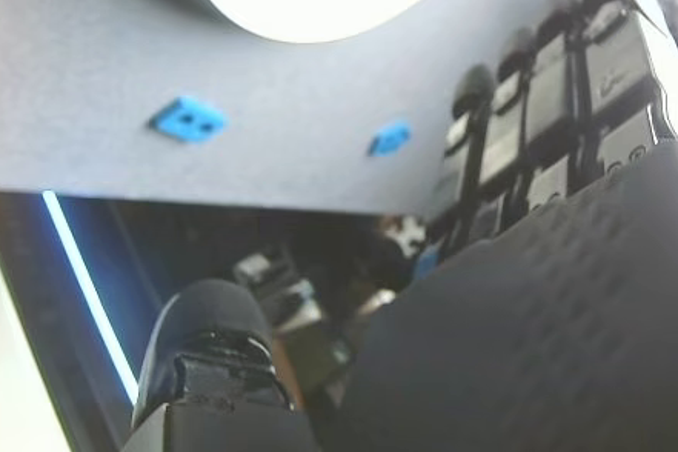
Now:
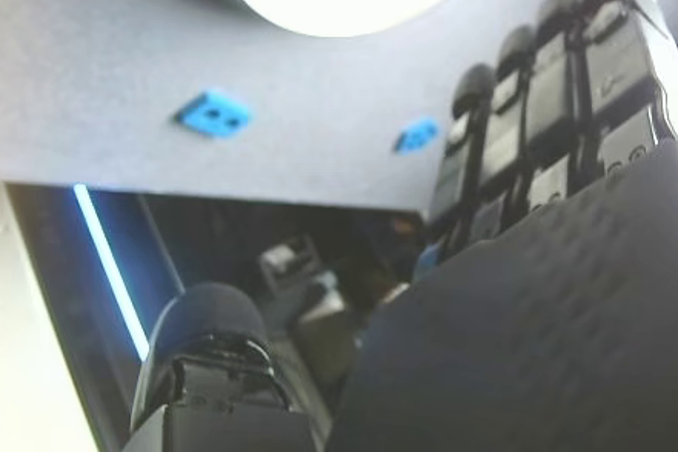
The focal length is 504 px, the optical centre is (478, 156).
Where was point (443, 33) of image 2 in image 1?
[413, 38]
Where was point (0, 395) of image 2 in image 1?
out of view
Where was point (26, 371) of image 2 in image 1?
[0, 382]
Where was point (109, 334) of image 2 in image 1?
[84, 344]
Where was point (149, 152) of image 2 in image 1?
[124, 158]
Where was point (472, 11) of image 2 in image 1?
[441, 17]
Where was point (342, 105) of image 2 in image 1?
[315, 109]
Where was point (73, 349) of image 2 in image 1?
[46, 360]
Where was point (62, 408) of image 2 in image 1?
[37, 418]
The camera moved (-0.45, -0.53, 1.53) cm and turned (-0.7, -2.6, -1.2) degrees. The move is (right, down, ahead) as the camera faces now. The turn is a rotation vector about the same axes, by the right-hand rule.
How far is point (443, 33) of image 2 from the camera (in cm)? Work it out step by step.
Match in image 1: (413, 38)
Lens distortion: small
With the camera's turn undone = (413, 38) rotated by (0.7, 2.6, 1.2) degrees = (439, 31)
Parallax in x = 439 − 443 = -4 px, too small to triangulate
Estimated depth ≈ 43.9 cm
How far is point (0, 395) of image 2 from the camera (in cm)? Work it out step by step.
Match in image 1: out of view, so can't triangulate
Estimated depth ≈ 40.8 cm
